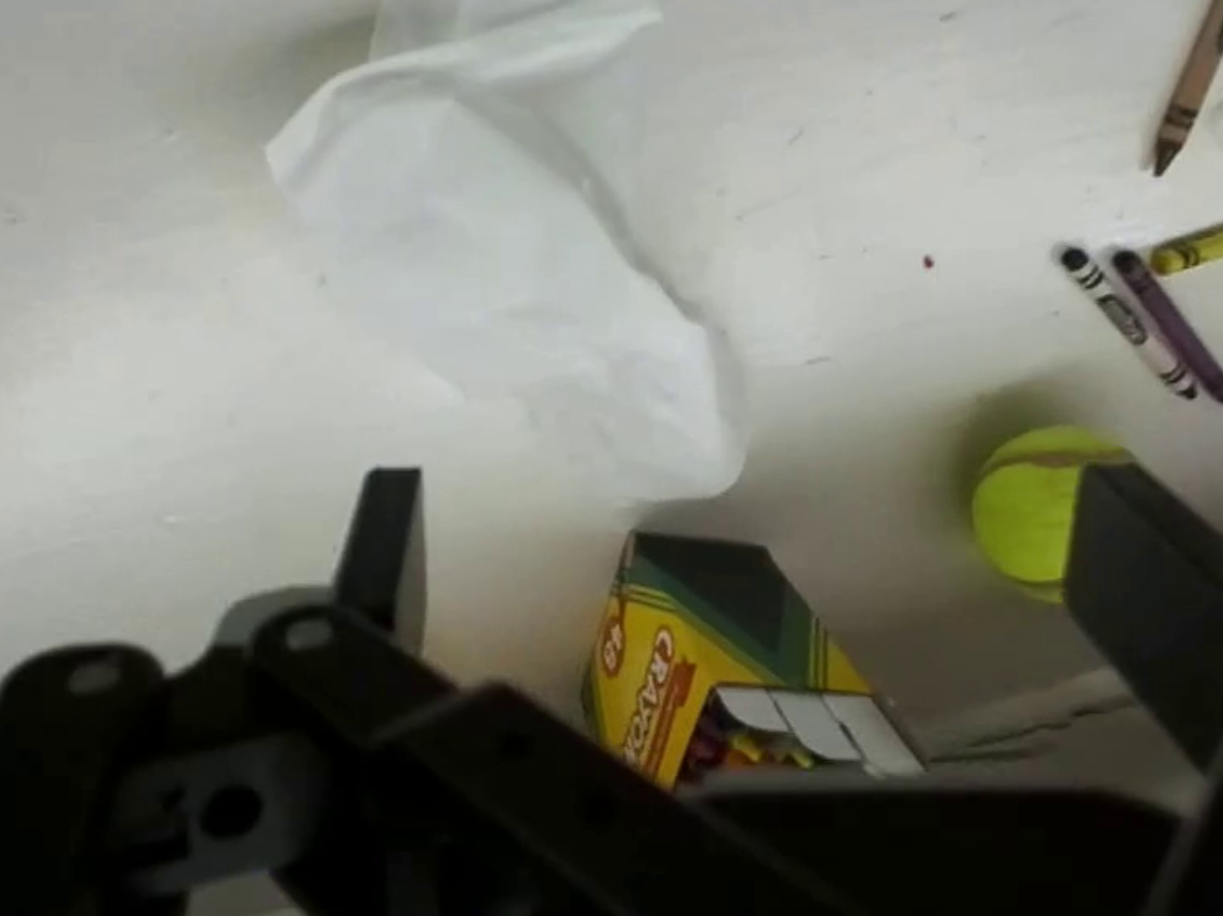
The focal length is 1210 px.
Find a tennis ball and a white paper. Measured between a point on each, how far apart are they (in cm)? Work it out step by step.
Tennis ball: pixel (1034, 467), depth ≈ 41.6 cm
White paper: pixel (440, 154), depth ≈ 33.2 cm
Difference in the image plane ≈ 21.9 cm
Depth difference = 41.6 − 33.2 = 8.4 cm
Distance = √(difference in the image plane² + depth difference²) = √(21.9² + 8.4²) = 23.5 cm
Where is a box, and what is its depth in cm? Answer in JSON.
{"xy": [726, 689], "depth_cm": 35.8}
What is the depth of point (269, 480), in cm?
39.6
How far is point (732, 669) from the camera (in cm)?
36.7
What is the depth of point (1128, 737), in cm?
52.4
